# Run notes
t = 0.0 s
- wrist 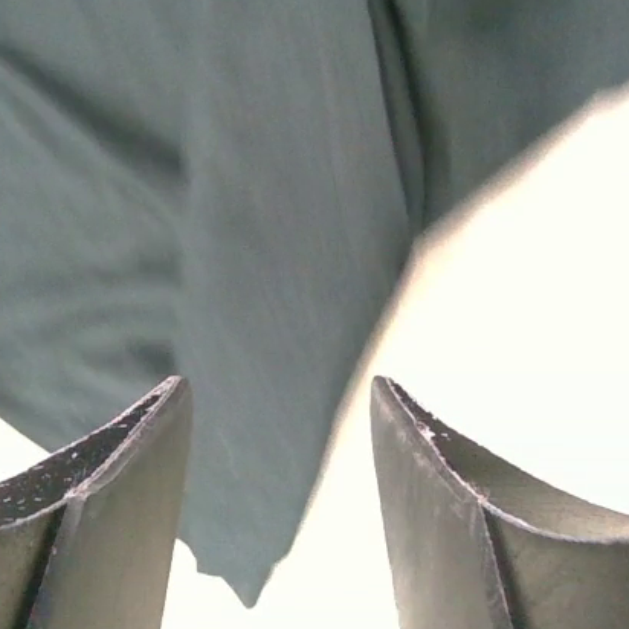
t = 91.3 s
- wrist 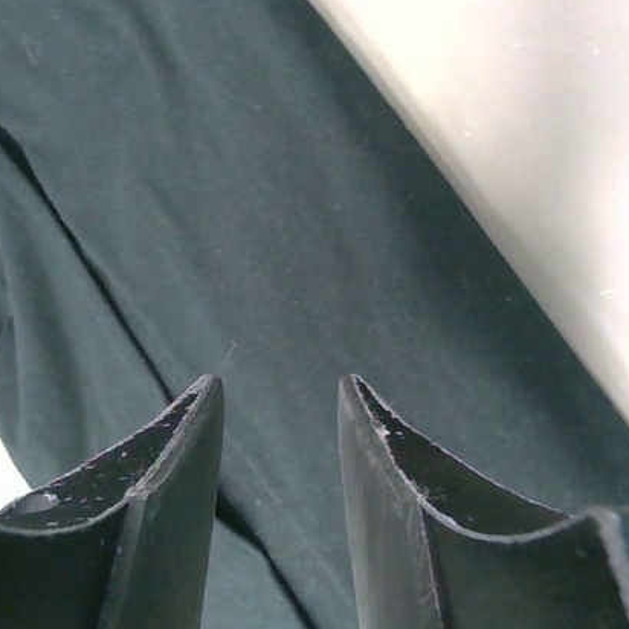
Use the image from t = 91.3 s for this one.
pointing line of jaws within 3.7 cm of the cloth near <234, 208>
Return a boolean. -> true
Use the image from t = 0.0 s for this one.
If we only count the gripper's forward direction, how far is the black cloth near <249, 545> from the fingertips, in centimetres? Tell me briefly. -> Around 1.6 cm to go.
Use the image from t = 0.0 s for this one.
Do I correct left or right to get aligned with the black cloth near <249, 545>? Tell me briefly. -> Left.
